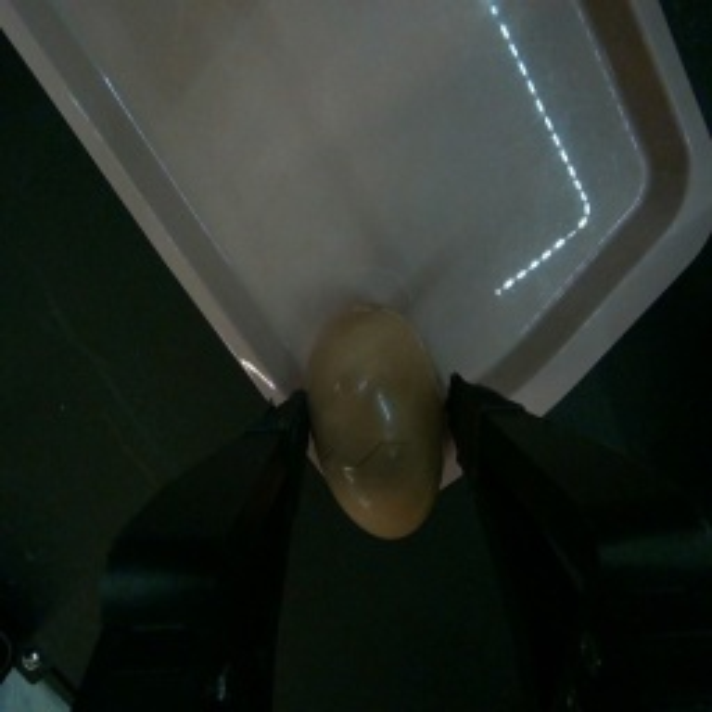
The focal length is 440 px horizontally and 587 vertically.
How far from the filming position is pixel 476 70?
0.462 ft

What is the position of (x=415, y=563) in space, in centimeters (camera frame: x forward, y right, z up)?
(18.3, 2.4, -6.6)

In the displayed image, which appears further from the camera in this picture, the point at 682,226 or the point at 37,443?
the point at 37,443

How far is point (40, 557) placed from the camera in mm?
189

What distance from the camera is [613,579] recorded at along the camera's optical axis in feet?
0.230

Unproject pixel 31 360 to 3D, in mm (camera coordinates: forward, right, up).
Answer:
(169, -128, -2)

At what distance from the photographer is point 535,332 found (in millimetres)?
158

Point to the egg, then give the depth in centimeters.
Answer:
(376, 418), 12.7 centimeters

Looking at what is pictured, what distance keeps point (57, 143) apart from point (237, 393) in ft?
0.298

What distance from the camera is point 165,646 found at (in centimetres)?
6.9

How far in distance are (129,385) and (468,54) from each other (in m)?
0.152

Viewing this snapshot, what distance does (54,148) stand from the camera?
0.498 ft

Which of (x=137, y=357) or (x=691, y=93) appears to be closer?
(x=691, y=93)

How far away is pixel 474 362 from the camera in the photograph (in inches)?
6.38

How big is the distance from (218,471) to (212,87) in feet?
0.331

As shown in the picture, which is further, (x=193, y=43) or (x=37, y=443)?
(x=37, y=443)

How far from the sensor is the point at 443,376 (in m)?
0.164

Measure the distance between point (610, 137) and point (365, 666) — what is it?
0.185 m
